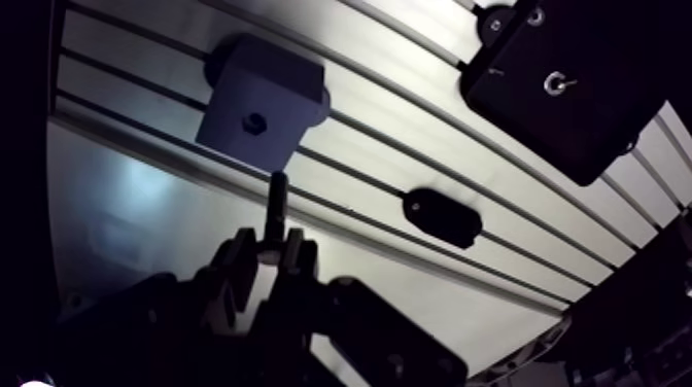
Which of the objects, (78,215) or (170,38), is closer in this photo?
(170,38)

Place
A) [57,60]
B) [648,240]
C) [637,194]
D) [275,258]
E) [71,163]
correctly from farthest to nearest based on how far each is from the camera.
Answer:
[648,240] > [637,194] > [71,163] > [57,60] > [275,258]

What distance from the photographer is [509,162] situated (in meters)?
0.387

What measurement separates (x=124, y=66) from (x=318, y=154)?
21.3 centimetres

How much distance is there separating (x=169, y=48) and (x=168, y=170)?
0.130m

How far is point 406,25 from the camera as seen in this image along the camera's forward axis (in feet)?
0.999

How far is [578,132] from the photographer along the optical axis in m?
0.356

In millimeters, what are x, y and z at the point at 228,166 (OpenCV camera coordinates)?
(-117, -39, 395)

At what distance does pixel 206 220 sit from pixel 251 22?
0.748 feet

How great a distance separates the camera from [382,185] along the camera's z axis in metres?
0.417

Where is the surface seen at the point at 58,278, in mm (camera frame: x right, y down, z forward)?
(-465, 122, 516)

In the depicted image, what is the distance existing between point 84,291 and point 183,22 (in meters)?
0.470

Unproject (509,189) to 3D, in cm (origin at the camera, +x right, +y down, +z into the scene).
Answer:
(18.5, -1.6, 41.1)

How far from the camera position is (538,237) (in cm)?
46.3

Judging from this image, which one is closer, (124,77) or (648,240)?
(124,77)

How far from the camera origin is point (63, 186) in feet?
1.284

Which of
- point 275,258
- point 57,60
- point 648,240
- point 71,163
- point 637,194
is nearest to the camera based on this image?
point 275,258

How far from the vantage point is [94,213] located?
1.380 ft

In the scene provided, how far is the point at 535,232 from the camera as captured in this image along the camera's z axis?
457 mm

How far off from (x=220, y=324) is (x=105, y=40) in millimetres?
313

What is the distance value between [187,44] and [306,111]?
0.141 m

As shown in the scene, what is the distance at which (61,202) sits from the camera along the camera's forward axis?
1.336ft

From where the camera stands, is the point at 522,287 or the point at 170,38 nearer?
the point at 170,38
